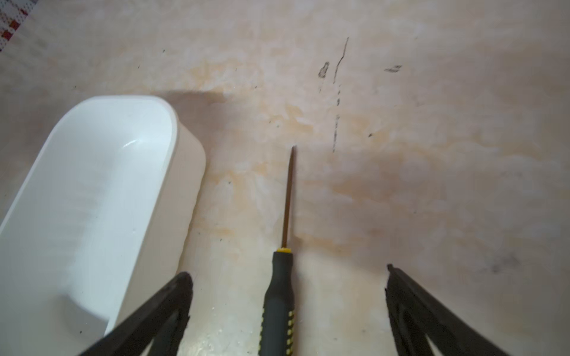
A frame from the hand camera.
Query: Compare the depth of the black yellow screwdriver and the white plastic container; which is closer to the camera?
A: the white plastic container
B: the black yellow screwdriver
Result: B
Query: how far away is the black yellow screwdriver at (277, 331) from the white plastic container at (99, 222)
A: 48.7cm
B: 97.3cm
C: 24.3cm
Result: C
